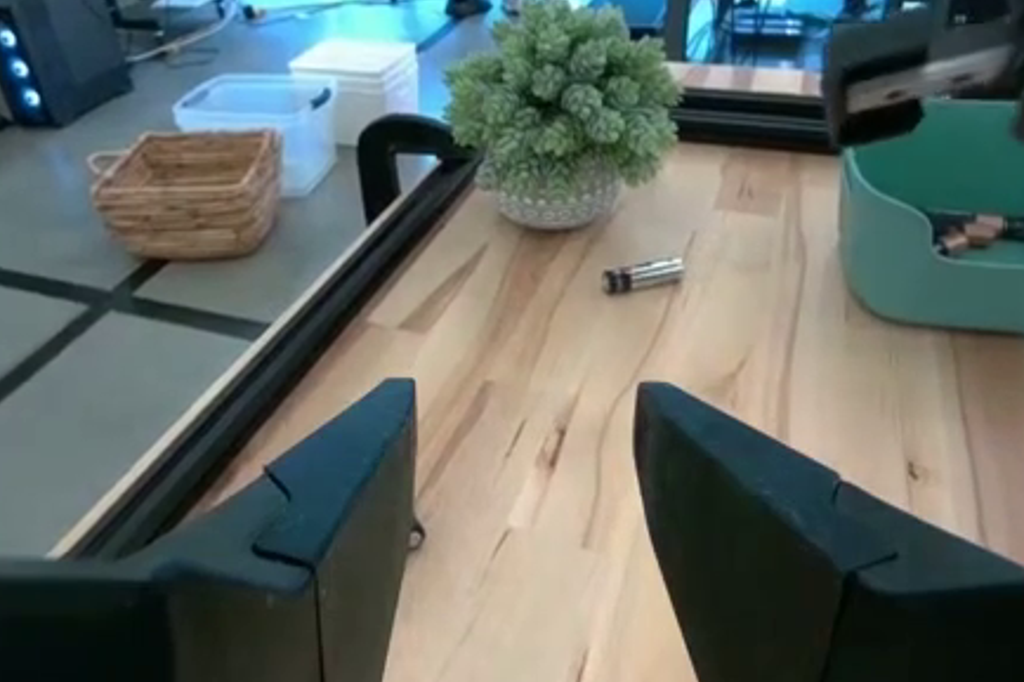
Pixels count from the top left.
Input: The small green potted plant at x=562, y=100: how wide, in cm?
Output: Somewhere near 13.3 cm.
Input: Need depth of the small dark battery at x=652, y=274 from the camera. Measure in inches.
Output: Roughly 18.4 in.
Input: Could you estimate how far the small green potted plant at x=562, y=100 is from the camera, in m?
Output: It's roughly 0.450 m from the lens.
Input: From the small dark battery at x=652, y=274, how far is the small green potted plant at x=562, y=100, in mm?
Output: Just about 118 mm.
